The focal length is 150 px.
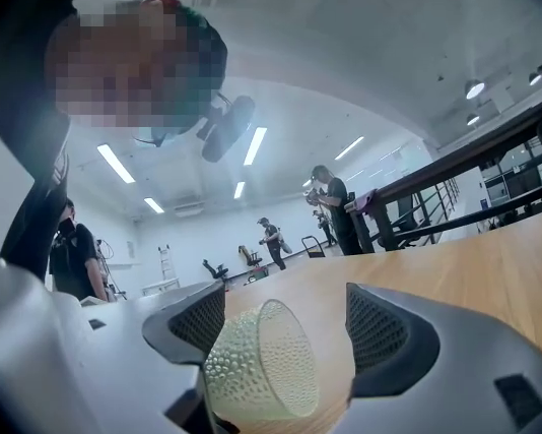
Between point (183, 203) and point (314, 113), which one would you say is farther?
point (183, 203)

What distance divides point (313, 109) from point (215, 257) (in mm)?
5609

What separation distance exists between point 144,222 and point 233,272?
12.841 feet

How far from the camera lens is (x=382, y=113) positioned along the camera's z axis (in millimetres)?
1601

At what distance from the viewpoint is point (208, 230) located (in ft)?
18.484

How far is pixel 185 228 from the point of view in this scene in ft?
17.791

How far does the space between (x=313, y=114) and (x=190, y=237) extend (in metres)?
5.626

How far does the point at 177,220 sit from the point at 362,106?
632.6 cm

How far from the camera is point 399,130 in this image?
3.293 m

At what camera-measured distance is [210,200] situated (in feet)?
18.507

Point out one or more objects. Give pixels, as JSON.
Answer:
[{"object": "railing", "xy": [439, 198]}, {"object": "cup", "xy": [260, 362]}]

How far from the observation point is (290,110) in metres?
2.980

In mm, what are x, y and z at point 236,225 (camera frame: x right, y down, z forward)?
(-1324, 318, 5921)

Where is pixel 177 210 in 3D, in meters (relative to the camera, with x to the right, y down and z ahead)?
(-3.421, -0.197, 5.180)

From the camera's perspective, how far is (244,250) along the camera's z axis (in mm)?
5740

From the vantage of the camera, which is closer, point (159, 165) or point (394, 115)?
point (394, 115)

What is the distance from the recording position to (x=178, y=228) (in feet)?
17.558

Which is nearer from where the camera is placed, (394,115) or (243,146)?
(394,115)
